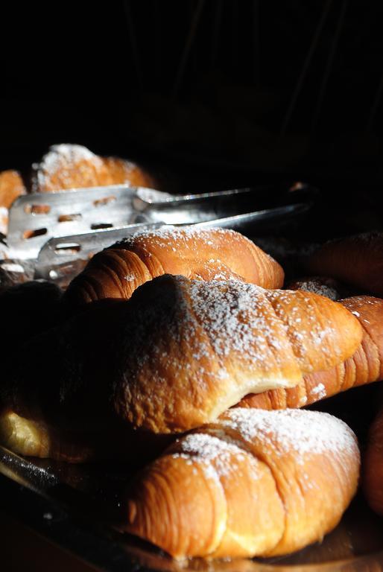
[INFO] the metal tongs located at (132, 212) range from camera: 49.5 cm
